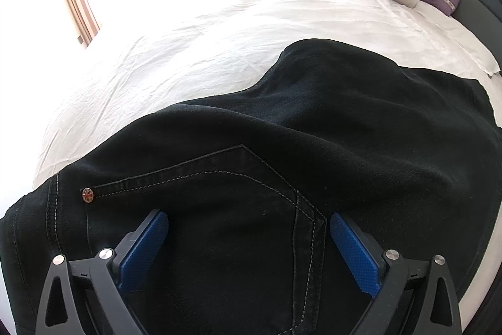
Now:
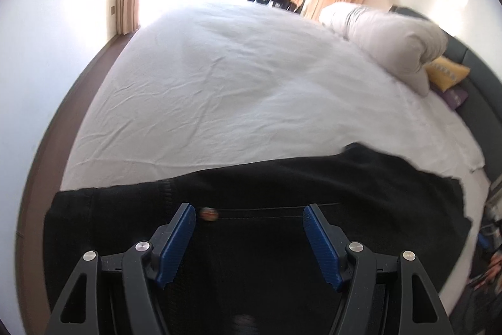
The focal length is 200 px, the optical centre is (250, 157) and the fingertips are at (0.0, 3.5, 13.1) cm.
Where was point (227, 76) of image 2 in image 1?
[144, 49]
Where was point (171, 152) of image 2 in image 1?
[82, 144]
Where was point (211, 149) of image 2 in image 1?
[108, 126]
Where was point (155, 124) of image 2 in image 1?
[72, 126]
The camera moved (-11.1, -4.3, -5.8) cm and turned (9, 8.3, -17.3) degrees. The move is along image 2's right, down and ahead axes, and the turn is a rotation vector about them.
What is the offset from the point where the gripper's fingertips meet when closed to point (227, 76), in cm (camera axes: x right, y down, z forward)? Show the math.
Same point in image 1: (144, 49)
Lens distortion: too large to triangulate
Depth ~ 30.8 cm
Right of the camera ~ -3.7 cm
Down from the camera ~ -13.4 cm
Offset = (right, down, depth) - fingertips = (-3.7, -13.4, 30.8) - (0.0, 3.5, 13.1) = (-3.7, -16.9, 17.7) cm
Between the fingers? no
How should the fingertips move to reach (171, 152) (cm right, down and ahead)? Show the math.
Same point in image 1: (82, 144)
Lens distortion: too large to triangulate
Depth ~ 18.4 cm
Right of the camera ~ -7.7 cm
Down from the camera ~ -0.5 cm
Offset = (right, down, depth) - fingertips = (-7.7, -0.5, 18.4) - (0.0, 3.5, 13.1) = (-7.7, -4.0, 5.3) cm
Between the fingers? no
